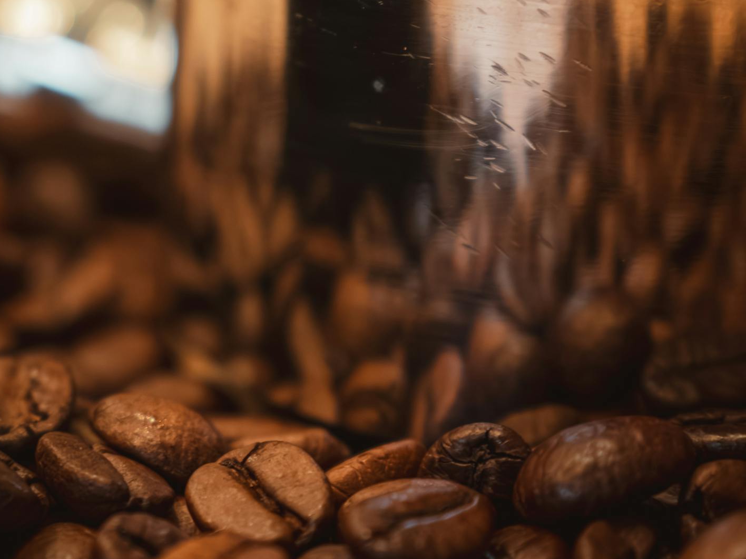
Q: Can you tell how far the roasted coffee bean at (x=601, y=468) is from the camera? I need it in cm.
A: 11cm, roughly.
